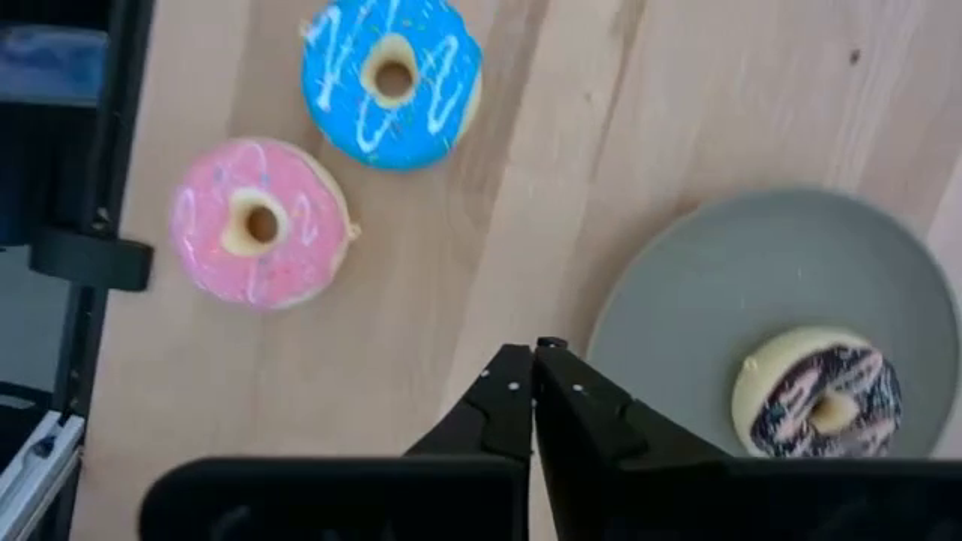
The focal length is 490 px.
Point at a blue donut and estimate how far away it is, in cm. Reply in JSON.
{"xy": [396, 134], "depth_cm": 21.9}
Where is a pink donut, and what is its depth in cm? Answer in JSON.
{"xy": [262, 230], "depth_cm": 24.2}
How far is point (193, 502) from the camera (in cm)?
3.6
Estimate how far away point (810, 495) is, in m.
0.035
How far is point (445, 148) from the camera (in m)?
0.228
